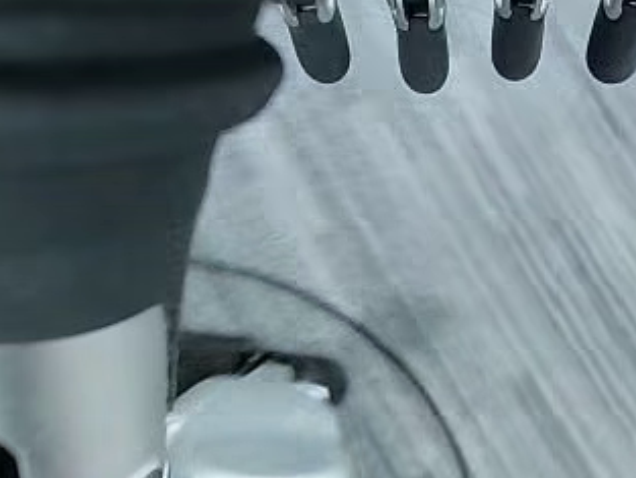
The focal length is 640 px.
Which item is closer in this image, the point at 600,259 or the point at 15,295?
the point at 15,295

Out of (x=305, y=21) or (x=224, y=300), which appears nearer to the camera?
(x=305, y=21)

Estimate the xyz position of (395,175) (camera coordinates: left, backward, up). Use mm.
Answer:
(-81, -657, 65)

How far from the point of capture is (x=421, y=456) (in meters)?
0.608

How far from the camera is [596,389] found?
0.627 meters

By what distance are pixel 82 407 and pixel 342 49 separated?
0.321ft

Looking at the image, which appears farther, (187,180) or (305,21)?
(305,21)

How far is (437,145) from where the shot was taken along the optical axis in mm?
661

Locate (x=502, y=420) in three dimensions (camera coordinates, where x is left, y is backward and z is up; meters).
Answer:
(-0.184, -0.623, -0.180)

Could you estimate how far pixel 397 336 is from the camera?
63.3 cm

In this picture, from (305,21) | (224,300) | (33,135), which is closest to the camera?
(33,135)

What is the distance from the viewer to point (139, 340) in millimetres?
60

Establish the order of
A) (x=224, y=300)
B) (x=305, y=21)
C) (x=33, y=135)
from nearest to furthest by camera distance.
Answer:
(x=33, y=135)
(x=305, y=21)
(x=224, y=300)

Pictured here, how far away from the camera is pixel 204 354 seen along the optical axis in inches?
24.42

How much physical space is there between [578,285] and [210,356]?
0.376 m

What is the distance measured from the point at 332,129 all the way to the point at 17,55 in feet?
2.053

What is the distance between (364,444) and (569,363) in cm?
22.3

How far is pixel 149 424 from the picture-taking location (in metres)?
0.067

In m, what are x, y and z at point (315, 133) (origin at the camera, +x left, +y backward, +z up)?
(0.001, -0.660, 0.109)

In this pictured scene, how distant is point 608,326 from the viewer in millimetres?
635

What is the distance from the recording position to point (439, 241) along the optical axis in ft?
2.128

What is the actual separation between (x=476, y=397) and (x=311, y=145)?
0.304 m
